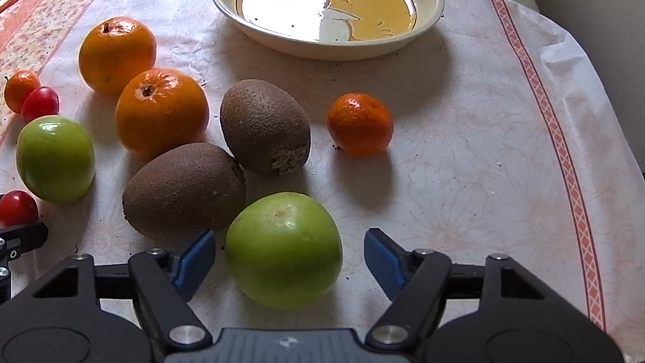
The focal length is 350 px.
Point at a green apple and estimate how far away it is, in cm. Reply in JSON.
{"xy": [283, 245], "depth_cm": 13.2}
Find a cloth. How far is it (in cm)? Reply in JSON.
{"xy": [509, 153], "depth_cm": 20.5}
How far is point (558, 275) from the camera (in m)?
0.16
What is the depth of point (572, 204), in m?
0.18
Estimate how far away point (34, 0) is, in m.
0.35
